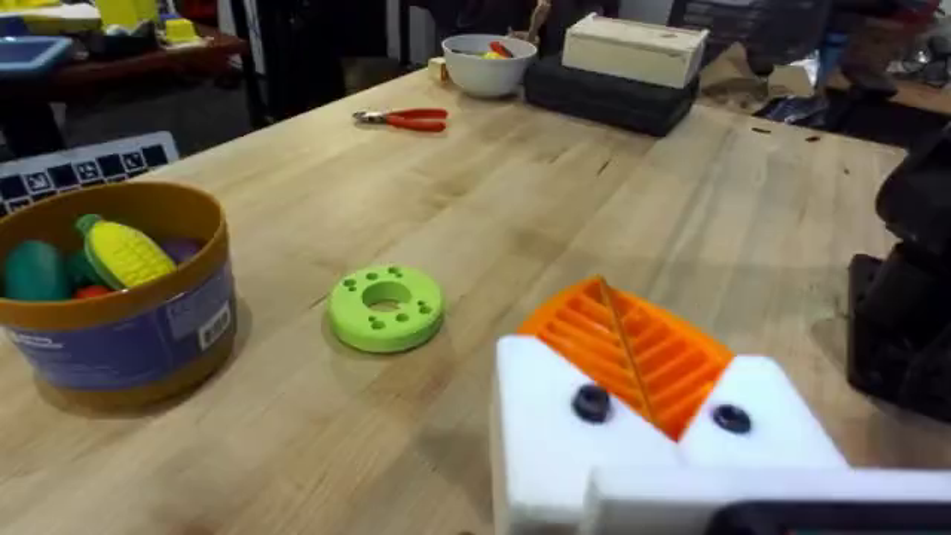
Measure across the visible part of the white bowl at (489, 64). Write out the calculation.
True size ≈ 12.6 cm
Edge pixels: (446, 66), (528, 66)
Apparent size = 528 − 446 = 82 px
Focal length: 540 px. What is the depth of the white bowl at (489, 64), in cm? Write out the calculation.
Distance = focal length × true size / apparent size = 540 × 12.6 / 82 = 83.0 cm
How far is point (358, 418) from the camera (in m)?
0.35
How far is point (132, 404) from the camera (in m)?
0.35
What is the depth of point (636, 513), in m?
0.08
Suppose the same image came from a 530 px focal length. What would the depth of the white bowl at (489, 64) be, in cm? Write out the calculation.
Distance = focal length × true size / apparent size = 530 × 12.6 / 82 = 81.4 cm
